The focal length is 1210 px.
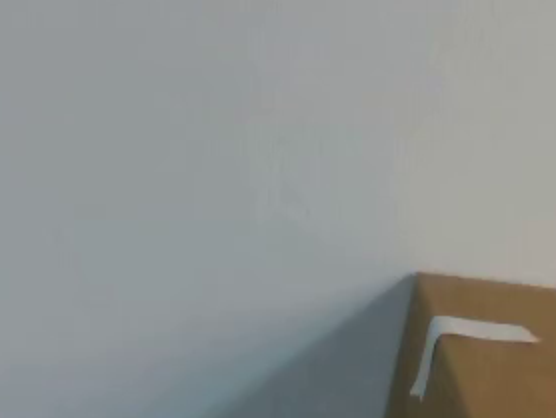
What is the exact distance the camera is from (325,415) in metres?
0.494

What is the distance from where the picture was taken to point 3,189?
1.460 feet

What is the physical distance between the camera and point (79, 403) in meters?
0.487

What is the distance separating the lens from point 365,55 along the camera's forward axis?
0.429 m

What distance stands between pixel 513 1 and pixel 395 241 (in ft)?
0.329

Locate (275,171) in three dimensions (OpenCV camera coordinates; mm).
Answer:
(-1, -14, 447)

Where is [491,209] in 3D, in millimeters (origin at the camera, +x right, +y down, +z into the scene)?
(81, 0, 459)

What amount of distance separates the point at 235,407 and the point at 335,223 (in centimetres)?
9.0

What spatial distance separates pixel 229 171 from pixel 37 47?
0.081 metres

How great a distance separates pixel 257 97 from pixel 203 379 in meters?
0.121

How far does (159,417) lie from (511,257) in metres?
0.154

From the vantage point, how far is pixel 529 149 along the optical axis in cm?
45.0

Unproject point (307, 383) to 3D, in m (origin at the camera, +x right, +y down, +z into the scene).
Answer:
(0.012, 0.070, 0.487)

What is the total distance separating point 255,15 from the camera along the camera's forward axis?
42.1cm

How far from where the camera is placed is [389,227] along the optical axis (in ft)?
1.507

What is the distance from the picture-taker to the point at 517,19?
42.8 centimetres

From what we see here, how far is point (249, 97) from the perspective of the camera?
43.3 centimetres

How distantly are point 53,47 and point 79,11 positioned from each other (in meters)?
0.016
